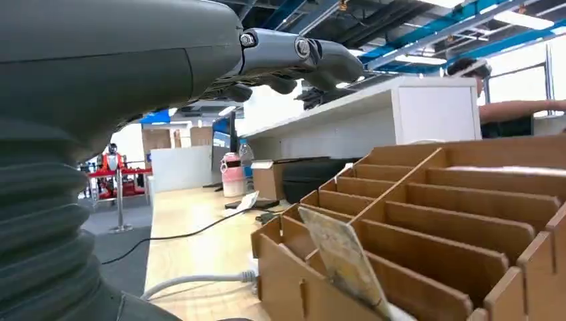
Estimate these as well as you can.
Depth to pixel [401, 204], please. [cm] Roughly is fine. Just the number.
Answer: 18
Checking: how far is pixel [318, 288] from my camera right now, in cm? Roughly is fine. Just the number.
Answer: 16
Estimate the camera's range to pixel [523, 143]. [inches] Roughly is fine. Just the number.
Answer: 7
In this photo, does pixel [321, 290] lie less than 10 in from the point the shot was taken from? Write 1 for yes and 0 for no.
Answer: 1
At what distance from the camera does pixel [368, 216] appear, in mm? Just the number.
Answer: 185
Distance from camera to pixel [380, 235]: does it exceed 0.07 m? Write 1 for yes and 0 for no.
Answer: 1
